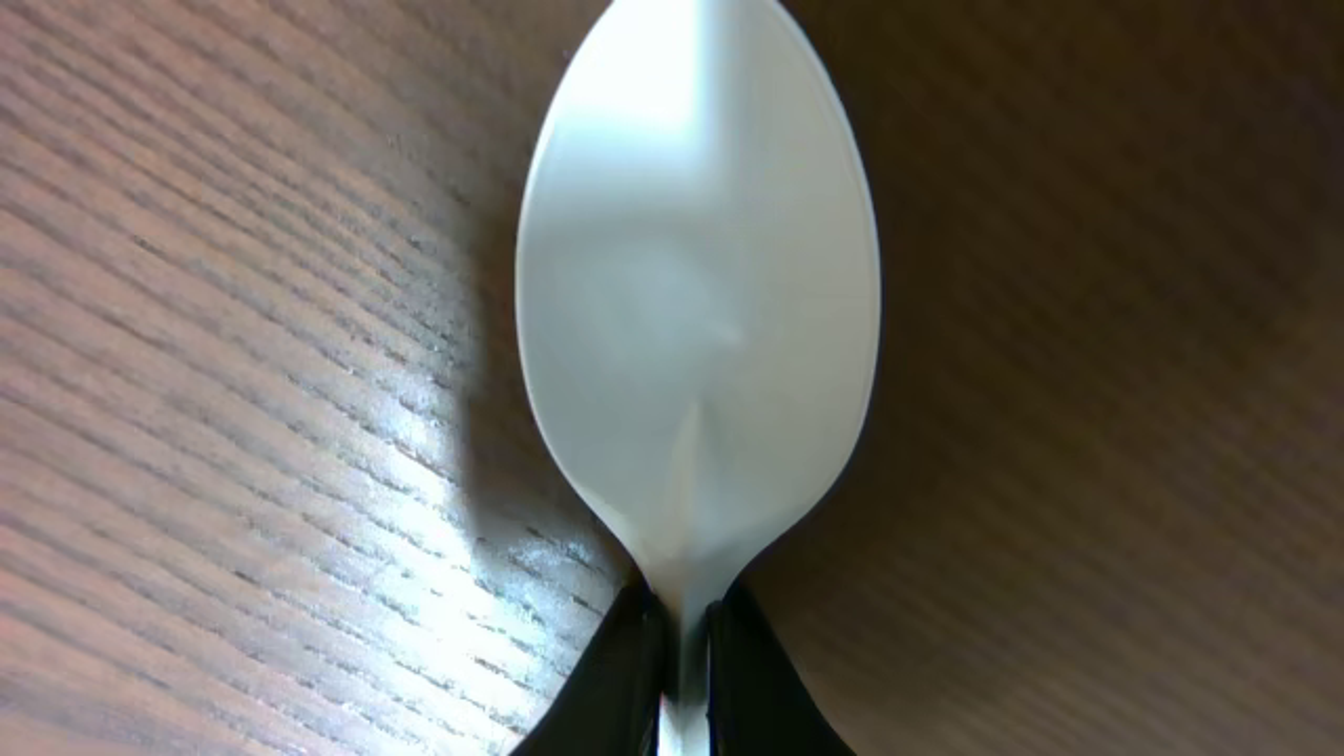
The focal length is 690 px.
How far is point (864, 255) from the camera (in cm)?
7.4
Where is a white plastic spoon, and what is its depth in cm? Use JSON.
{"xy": [702, 290], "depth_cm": 7.5}
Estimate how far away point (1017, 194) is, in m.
0.08
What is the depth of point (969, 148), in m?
0.07
